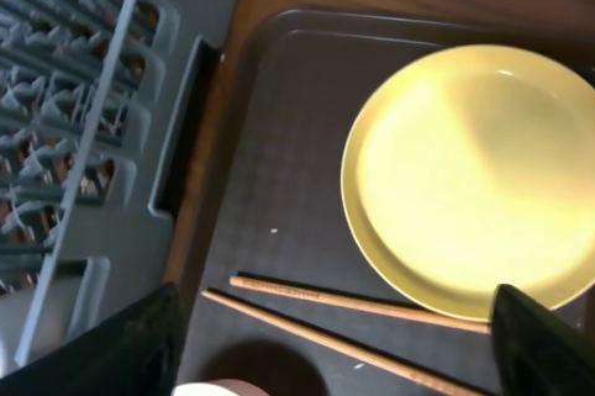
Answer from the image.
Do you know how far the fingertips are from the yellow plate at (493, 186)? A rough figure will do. 217 mm
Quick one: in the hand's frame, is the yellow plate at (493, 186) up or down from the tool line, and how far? 54 mm down
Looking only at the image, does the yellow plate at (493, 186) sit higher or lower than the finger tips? higher
